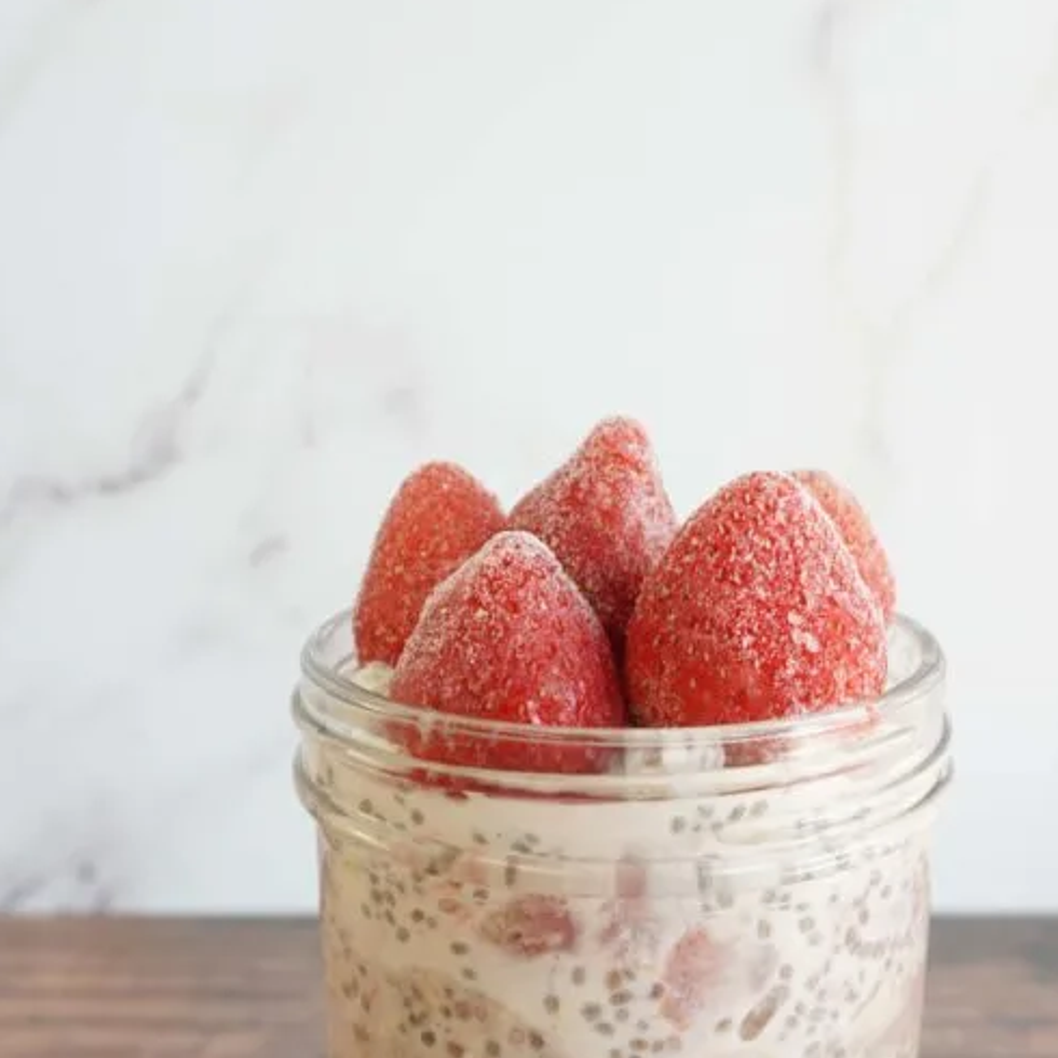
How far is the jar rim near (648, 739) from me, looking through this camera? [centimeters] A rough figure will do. It's roughly 28 centimeters from the lens.
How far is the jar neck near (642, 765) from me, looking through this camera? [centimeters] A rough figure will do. It's roughly 28 centimeters from the lens.
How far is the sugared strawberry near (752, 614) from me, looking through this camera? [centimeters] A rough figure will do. It's roughly 28 centimeters from the lens.
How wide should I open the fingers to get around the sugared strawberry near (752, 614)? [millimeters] I'd say 34 millimeters.
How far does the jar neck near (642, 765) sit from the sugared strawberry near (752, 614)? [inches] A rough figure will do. That's roughly 1 inch.
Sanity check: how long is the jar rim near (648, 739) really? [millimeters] It's 80 millimeters long.
